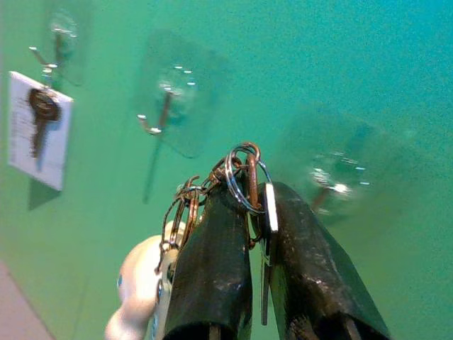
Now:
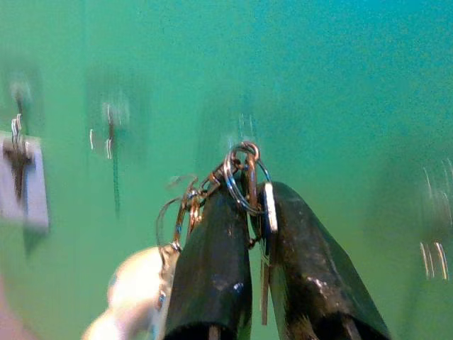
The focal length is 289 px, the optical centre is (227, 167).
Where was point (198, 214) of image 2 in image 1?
on the gripper
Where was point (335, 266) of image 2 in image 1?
on the gripper
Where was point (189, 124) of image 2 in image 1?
[268, 136]
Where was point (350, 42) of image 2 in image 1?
out of view
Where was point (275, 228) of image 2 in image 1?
on the gripper
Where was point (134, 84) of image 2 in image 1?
[210, 67]
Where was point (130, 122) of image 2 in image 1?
[192, 110]
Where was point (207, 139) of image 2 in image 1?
[286, 160]
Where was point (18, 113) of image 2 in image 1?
[53, 60]
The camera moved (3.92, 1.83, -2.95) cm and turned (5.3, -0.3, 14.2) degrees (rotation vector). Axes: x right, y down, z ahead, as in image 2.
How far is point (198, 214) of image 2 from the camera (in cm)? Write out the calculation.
Same point in image 1: it moves with the camera, so can't triangulate
Estimated depth ≈ 8.8 cm
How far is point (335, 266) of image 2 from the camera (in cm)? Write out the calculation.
Same point in image 1: it moves with the camera, so can't triangulate
Estimated depth ≈ 6.2 cm
